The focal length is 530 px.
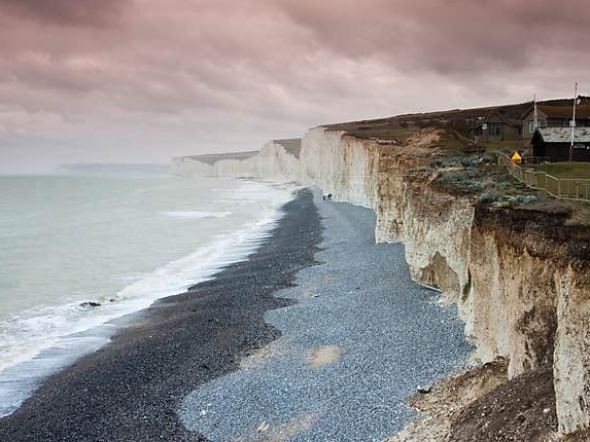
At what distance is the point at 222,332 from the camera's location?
25057 mm

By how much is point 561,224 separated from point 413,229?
16181 mm

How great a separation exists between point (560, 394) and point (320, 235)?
133 ft

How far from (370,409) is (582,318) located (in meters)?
7.65

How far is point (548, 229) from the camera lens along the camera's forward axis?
13.0 m

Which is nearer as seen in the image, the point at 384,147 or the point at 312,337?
the point at 312,337

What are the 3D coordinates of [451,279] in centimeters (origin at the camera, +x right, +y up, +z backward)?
(747, -277, -2490)

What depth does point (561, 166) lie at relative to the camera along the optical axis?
124ft

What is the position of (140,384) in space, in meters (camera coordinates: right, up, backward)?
(-5.67, -6.06, -20.01)

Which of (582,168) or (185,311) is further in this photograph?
(582,168)

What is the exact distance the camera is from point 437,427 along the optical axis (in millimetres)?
13767

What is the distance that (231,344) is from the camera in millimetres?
23241

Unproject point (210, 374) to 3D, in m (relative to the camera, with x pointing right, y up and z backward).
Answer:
(-3.16, -5.80, -20.27)

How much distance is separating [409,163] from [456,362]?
82.7 feet

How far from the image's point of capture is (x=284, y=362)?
20.5 m

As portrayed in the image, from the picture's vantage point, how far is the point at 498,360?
1523 cm

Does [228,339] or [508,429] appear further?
[228,339]

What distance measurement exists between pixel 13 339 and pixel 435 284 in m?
21.2

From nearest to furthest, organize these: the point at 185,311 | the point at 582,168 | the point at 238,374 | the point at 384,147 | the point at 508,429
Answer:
the point at 508,429, the point at 238,374, the point at 185,311, the point at 582,168, the point at 384,147

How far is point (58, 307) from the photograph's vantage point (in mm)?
32566

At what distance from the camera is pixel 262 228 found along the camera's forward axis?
2489 inches

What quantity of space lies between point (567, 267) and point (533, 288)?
295cm

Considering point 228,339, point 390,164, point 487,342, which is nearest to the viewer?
point 487,342
